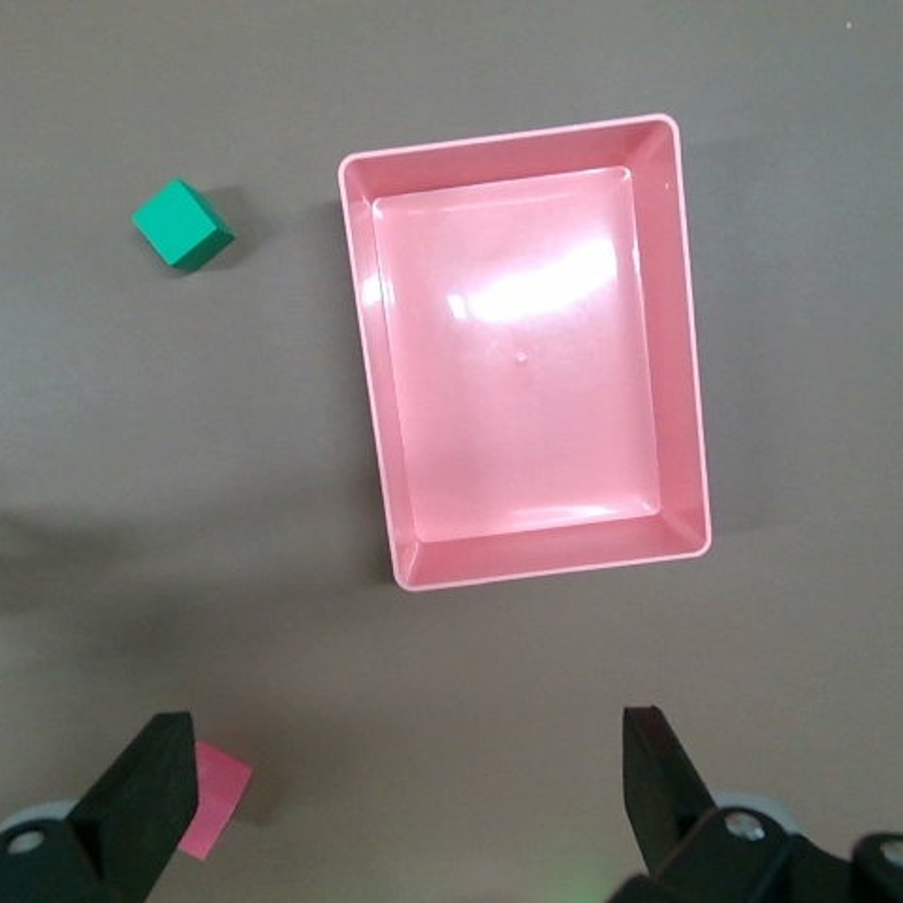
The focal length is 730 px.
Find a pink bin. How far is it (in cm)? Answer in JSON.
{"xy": [522, 273], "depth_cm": 61.1}
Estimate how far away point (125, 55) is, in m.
0.591
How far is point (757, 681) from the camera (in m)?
0.662
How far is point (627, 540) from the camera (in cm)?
58.8
